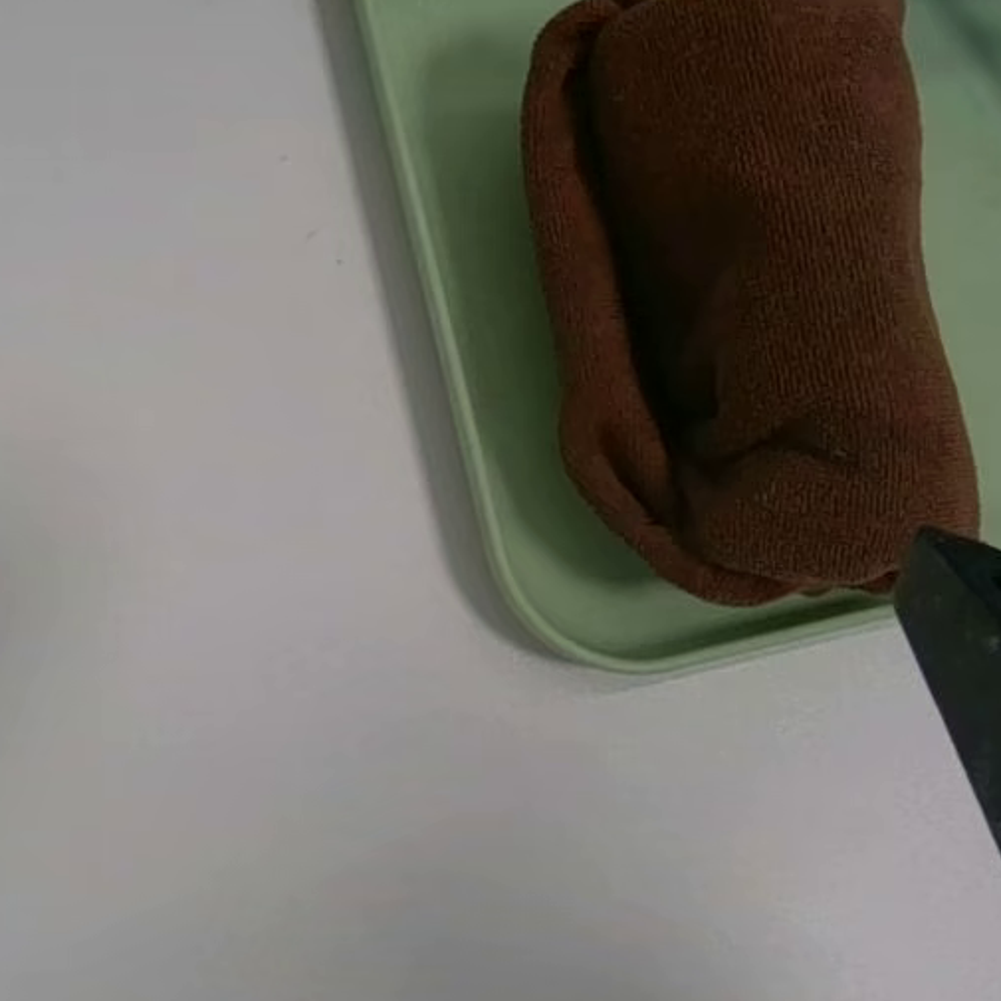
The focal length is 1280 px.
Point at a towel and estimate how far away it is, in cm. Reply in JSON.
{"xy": [752, 274], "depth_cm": 24.4}
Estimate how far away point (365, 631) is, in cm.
28.9
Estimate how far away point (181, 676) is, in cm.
28.2
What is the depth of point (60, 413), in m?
0.285
